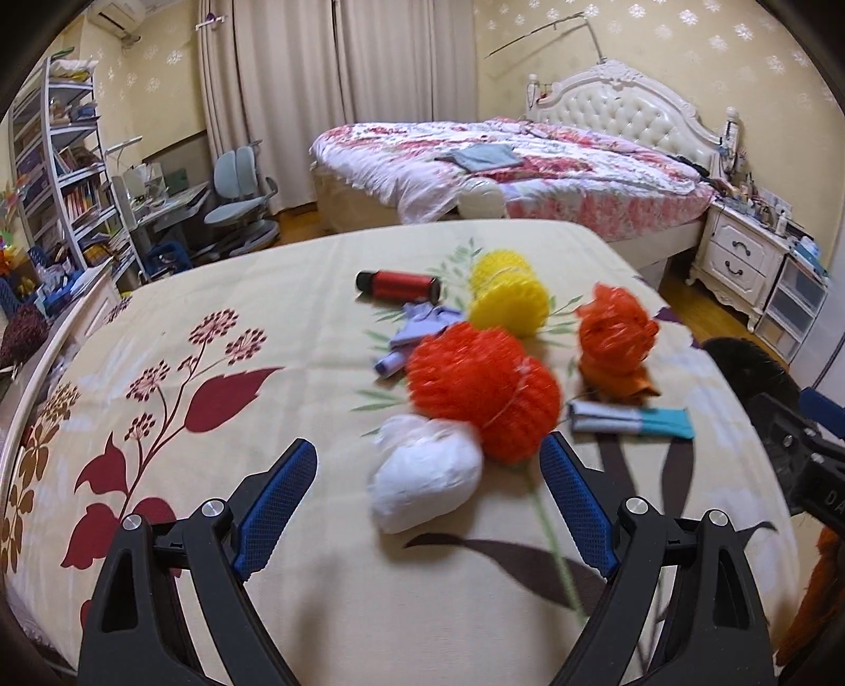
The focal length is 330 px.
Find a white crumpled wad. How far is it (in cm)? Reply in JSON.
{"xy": [425, 487], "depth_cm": 11.3}
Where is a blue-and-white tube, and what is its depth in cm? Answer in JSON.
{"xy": [631, 422], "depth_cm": 15.3}
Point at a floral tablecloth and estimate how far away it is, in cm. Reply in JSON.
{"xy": [210, 327], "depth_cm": 26.5}
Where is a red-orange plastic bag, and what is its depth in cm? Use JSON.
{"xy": [615, 329], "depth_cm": 15.5}
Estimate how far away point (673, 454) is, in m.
0.144
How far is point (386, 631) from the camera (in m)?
0.097
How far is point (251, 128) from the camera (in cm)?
181.4
